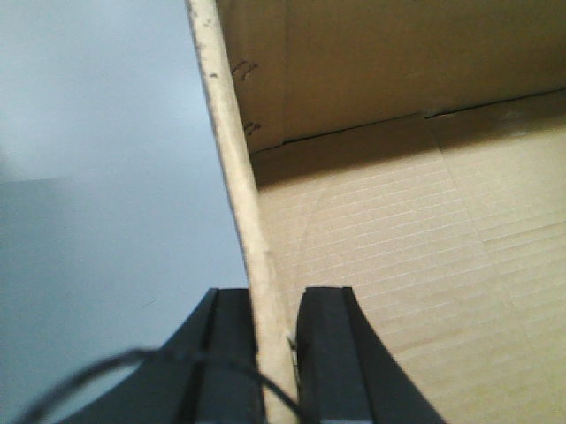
Which of the two, the point at column 437, row 208 or the point at column 226, row 399, is further from the camera? The point at column 437, row 208
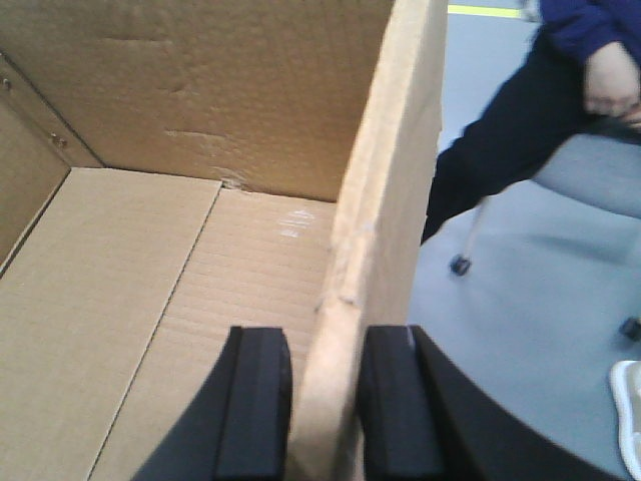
Which of the two, the point at column 345, row 288 or the point at column 162, row 186, is further from the camera? The point at column 162, row 186
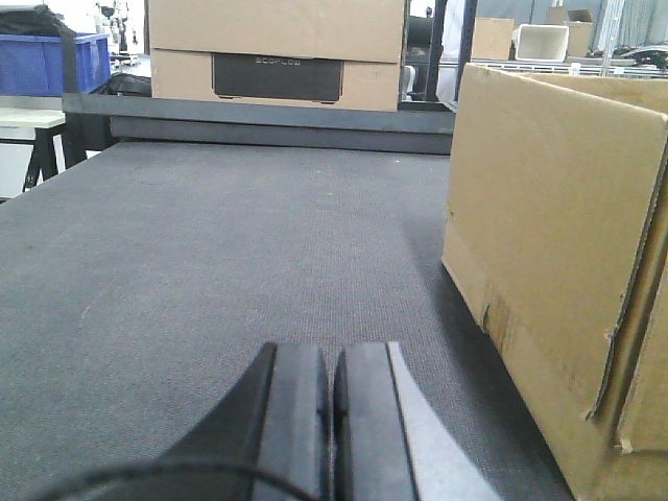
Which of the two, the point at column 87, row 355 or the point at column 618, row 315, is further from the camera? The point at column 87, row 355
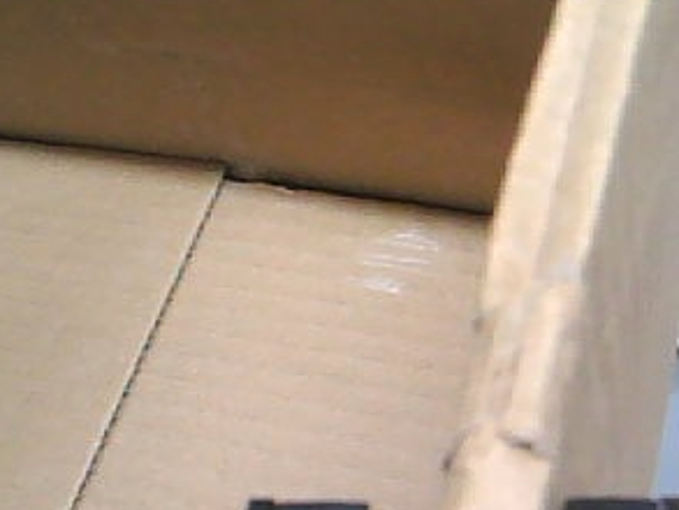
Which of the two, the point at column 515, row 471 or the point at column 163, row 383, is further from the camera? The point at column 163, row 383
